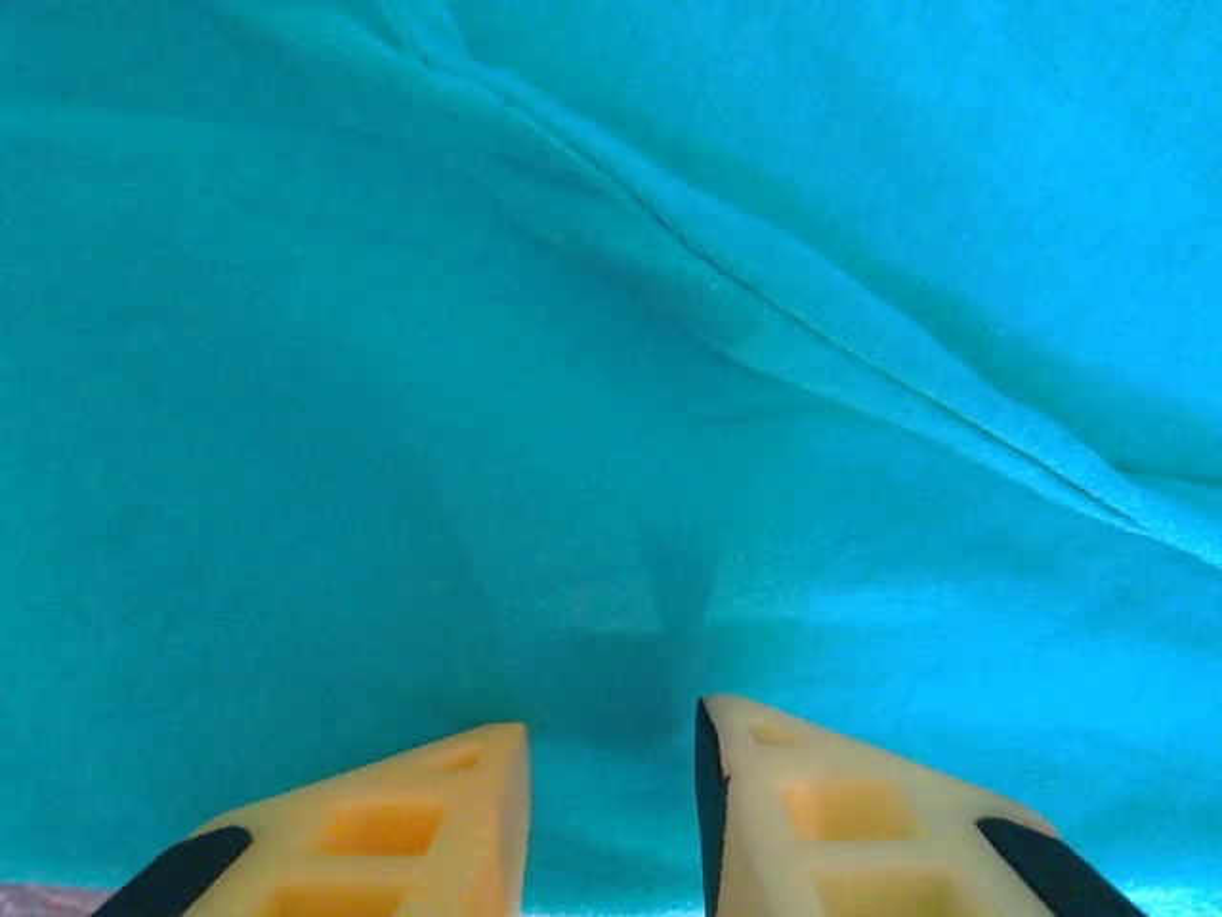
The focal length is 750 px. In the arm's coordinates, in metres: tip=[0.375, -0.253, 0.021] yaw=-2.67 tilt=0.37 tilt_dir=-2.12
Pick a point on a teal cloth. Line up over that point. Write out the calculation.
Teal cloth: at (566, 367)
Going straight down, the gripper lands at: (598, 715)
Offset right in the picture ≈ -0.003 m
Offset up in the picture ≈ 0.047 m
Picture right, in the arm's axes = (cos(yaw), sin(yaw)) = (cos(-2.67), sin(-2.67)) = (-0.891, -0.454)
Picture up, in the arm's axes = (-sin(yaw), cos(yaw)) = (0.454, -0.891)
Move = offset right * picture right + offset up * picture up = -0.003 * (-0.891, -0.454) + 0.047 * (0.454, -0.891) = (0.024, -0.041) m
Goal = tip + move = (0.375, -0.253) + (0.024, -0.041) = (0.399, -0.294) m
Distance to move = sqrt(0.024^2 + (-0.041)^2) = 0.048 m
Lined up before the move (within 0.02 m)? 0.048 >= 0.02, so no
